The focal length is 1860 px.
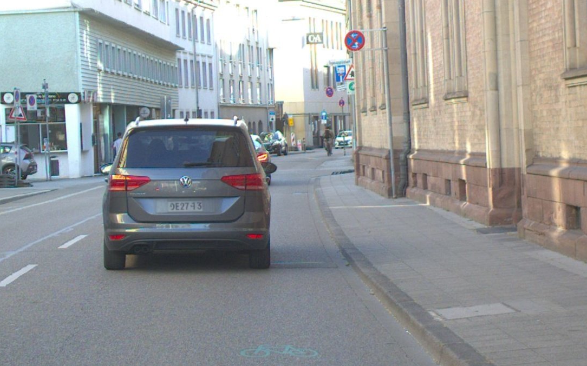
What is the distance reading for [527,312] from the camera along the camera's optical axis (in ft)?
44.8

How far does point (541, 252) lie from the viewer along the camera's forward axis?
63.1 feet

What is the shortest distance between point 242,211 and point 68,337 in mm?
5386

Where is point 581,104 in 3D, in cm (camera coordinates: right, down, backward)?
(290, -79, -1874)

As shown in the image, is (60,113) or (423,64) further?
(60,113)

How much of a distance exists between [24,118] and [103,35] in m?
4.47

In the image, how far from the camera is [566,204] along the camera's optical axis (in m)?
19.4

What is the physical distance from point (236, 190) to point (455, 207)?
11475mm

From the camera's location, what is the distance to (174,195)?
1859cm

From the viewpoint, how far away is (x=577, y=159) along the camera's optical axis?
19.0 meters

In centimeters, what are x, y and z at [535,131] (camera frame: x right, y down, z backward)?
(307, -65, -2358)

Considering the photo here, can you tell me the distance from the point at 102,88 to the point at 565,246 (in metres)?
52.1

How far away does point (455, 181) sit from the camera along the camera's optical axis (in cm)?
3000

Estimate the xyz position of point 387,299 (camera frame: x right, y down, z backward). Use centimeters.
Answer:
(83, 103, -1645)

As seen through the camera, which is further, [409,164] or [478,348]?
[409,164]

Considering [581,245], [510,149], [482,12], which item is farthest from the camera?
[482,12]

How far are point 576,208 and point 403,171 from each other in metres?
16.8

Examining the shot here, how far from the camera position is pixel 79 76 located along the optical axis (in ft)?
229

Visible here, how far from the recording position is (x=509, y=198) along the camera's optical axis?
23717 millimetres

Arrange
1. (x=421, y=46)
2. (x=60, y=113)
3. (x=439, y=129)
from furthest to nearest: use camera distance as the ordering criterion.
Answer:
1. (x=60, y=113)
2. (x=421, y=46)
3. (x=439, y=129)

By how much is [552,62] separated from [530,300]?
20.8ft

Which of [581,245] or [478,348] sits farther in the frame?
[581,245]

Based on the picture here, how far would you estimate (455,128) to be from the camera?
3053 centimetres
